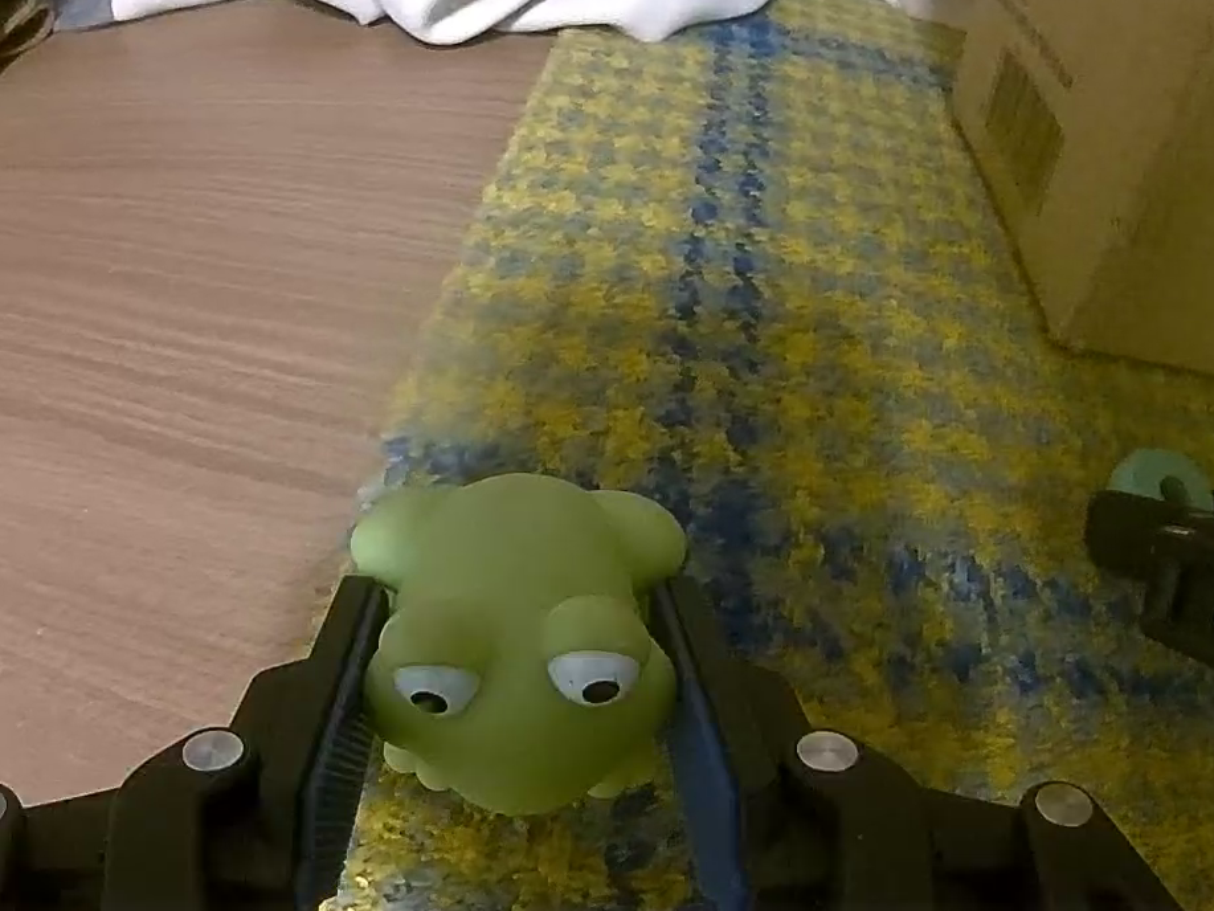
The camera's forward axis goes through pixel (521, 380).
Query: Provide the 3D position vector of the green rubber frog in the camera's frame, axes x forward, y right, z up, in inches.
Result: (3.6, 0.0, -1.1)
